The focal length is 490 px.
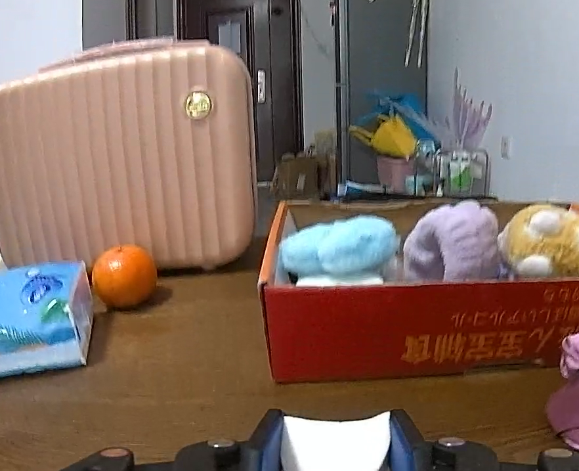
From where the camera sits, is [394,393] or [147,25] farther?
[147,25]

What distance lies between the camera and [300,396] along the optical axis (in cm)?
30.3

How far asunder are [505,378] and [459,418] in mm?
58

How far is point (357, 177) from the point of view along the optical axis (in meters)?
3.142

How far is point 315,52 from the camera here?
14.964ft

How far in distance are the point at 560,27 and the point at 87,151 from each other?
1484 mm

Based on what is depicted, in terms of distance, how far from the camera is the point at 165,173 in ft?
1.591

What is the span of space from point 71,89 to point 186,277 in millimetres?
235

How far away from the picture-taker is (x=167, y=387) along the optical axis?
319 millimetres

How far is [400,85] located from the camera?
2.960 m

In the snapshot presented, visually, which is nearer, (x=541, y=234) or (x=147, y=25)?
(x=541, y=234)

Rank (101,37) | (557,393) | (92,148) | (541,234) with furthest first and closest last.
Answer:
(101,37) > (92,148) > (541,234) > (557,393)

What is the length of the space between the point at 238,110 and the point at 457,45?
7.365 feet

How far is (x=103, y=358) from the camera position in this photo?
0.361 meters

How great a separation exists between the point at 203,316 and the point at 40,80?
0.997 ft

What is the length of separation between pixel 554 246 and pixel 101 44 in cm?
301.1

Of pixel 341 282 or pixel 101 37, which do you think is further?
pixel 101 37

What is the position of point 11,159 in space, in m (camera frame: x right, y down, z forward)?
(-0.301, -0.091, 0.469)

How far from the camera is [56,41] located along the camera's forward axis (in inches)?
94.47

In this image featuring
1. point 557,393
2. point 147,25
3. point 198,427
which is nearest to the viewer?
point 557,393

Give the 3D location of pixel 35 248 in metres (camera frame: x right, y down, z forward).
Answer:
(-0.286, 0.006, 0.500)

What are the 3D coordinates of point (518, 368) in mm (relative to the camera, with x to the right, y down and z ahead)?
(161, 91, 309)

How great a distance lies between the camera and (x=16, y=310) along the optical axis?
1.101 ft
